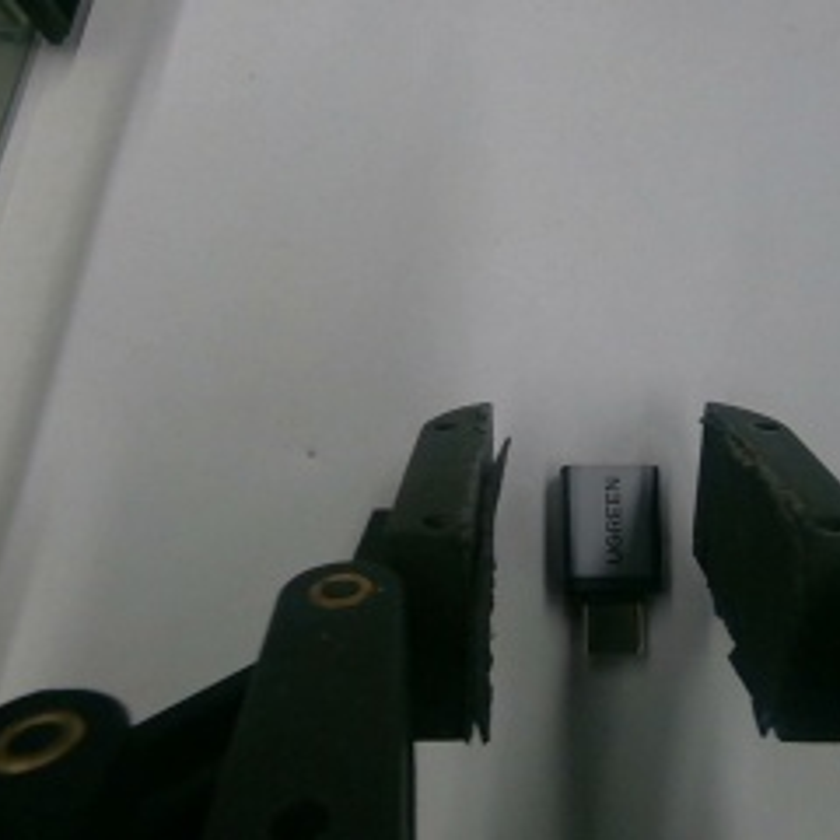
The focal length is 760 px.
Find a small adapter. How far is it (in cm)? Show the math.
Position in the image: (610, 495)
Edges: (610, 468), (617, 654)
Apparent span = √((617 - 610)² + (654 - 468)²) = 186 px
Real span ≈ 2.6 cm
Depth = focal length · real span / apparent span = 760 · 2.6 / 186 = 10.6 cm
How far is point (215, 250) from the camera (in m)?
0.13
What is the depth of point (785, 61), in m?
0.14
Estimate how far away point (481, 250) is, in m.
0.13
